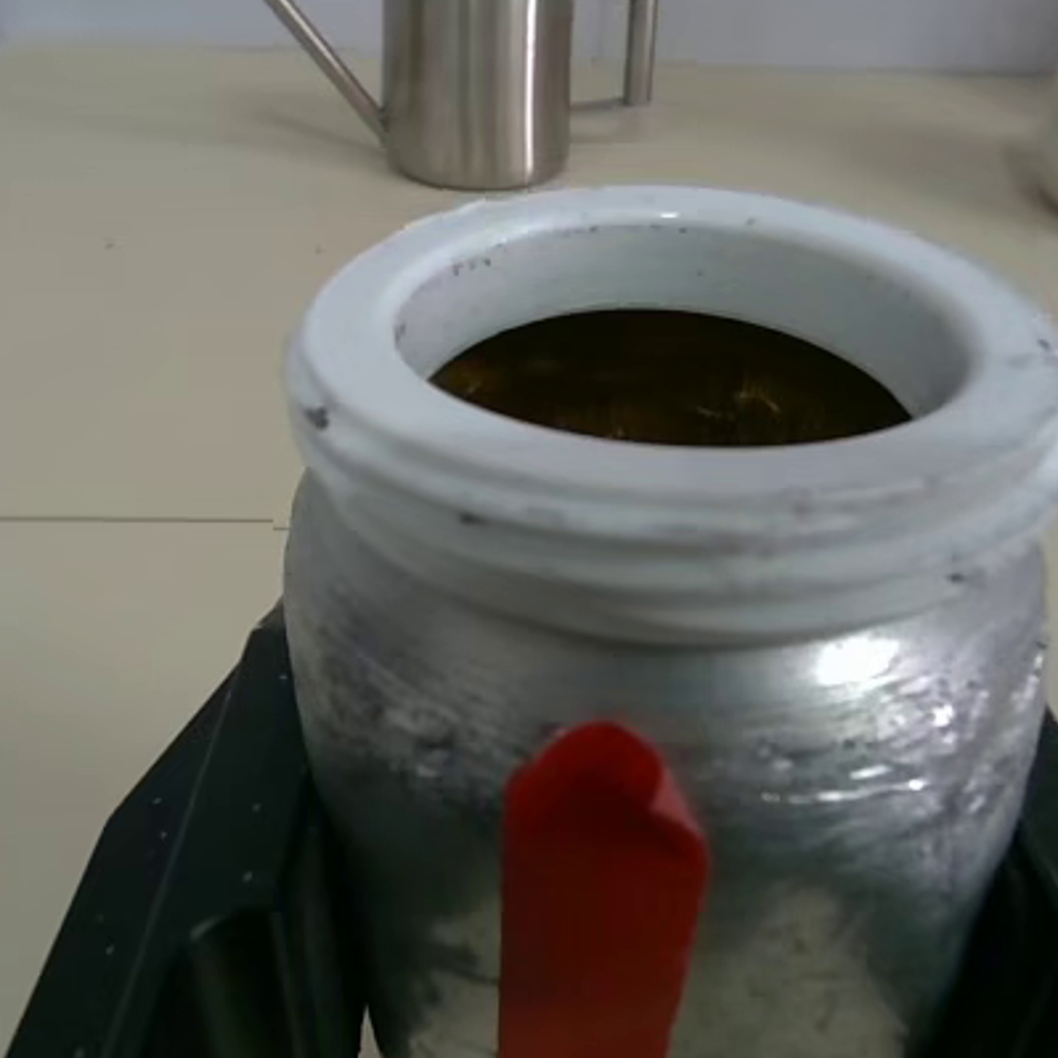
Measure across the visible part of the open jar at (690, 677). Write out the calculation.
Physical span ~ 4.4 cm
Endpoints: (295, 677), (1043, 677)
Span in pixels = 1043 - 295 = 748 px
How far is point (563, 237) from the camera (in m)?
0.07
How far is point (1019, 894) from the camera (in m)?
0.06
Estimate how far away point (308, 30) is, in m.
0.45
